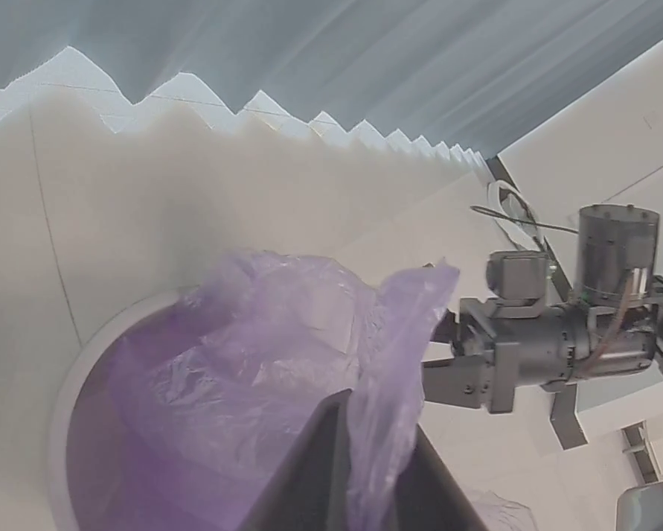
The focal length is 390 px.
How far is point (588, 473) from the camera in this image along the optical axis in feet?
4.43

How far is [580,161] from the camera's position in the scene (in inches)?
73.47

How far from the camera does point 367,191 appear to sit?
39.17 inches

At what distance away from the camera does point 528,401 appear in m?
1.17

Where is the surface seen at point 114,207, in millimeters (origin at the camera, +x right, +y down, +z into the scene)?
(-298, -71, 484)

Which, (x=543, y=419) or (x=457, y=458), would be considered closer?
(x=457, y=458)

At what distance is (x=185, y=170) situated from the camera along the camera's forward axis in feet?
1.96

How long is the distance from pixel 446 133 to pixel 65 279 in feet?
4.59

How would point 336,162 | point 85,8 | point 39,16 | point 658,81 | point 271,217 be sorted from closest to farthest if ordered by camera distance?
point 39,16
point 85,8
point 271,217
point 336,162
point 658,81

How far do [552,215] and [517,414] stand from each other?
4.627 feet

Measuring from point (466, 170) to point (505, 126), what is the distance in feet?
0.98

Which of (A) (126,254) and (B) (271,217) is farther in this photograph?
(B) (271,217)

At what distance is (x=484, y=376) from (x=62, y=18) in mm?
602

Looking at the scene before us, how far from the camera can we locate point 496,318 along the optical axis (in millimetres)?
236

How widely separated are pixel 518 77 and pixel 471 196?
2.002 feet

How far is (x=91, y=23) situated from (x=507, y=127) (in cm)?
180.8

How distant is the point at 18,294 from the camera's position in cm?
36.0

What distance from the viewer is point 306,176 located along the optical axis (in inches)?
32.75

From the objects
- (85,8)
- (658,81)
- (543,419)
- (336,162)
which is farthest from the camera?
(658,81)

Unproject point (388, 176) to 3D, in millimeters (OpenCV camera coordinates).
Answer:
(169, -263, 1121)

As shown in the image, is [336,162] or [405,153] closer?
[336,162]

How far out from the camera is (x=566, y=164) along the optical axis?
6.274 ft

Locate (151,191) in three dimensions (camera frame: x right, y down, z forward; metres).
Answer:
(-0.270, -0.103, 0.539)
